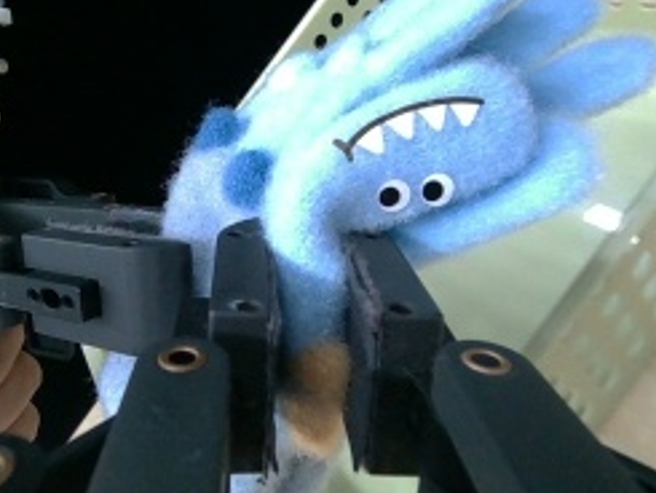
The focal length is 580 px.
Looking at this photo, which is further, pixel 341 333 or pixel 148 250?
pixel 148 250

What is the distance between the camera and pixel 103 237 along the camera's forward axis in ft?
0.396

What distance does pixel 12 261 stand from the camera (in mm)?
125

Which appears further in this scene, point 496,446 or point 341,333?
point 341,333

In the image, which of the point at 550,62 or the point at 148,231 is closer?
the point at 550,62

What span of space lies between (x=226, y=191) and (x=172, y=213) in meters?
0.018

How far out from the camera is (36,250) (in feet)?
0.405

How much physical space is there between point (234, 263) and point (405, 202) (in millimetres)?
28

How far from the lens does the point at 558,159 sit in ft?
0.301

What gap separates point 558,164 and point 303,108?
3.9cm

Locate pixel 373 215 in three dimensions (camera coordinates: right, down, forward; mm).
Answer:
(7, -5, 91)

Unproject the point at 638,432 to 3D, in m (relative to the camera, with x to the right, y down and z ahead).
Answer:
(0.103, 0.063, 0.216)

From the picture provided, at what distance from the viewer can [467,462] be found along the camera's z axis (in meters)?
0.059

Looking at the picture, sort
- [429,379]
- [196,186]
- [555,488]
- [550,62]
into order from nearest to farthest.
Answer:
1. [555,488]
2. [429,379]
3. [550,62]
4. [196,186]

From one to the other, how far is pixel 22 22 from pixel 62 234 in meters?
0.763

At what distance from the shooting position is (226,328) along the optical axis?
0.222ft

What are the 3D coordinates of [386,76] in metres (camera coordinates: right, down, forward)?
(0.009, -0.026, 0.089)

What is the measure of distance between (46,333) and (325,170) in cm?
8.1

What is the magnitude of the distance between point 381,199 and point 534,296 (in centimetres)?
18.7

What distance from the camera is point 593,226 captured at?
0.847ft

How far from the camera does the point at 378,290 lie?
7.7 centimetres

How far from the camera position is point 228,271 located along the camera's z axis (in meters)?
0.079

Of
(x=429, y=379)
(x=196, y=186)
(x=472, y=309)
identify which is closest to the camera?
(x=429, y=379)
